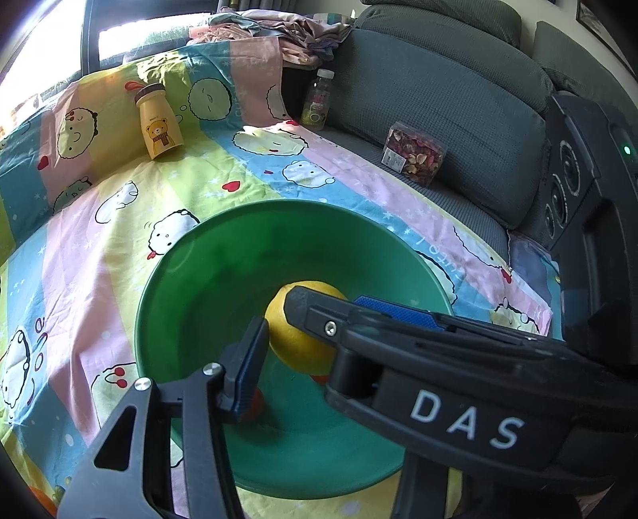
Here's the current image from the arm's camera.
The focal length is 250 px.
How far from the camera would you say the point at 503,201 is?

0.426 m

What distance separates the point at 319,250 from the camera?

0.223 m

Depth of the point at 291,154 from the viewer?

0.415 m

